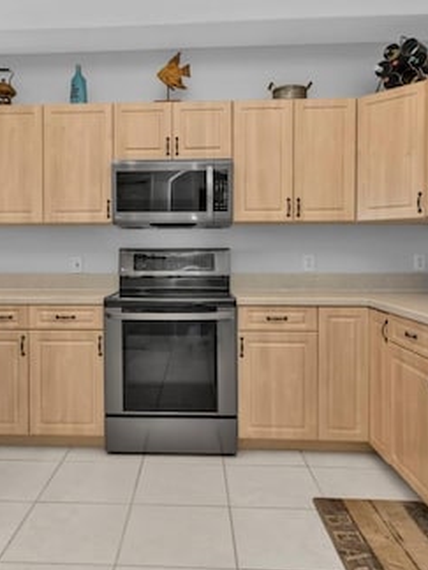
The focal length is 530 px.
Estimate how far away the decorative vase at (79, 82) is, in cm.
360.4
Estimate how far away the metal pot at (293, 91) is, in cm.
340.8
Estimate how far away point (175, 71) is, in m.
3.56
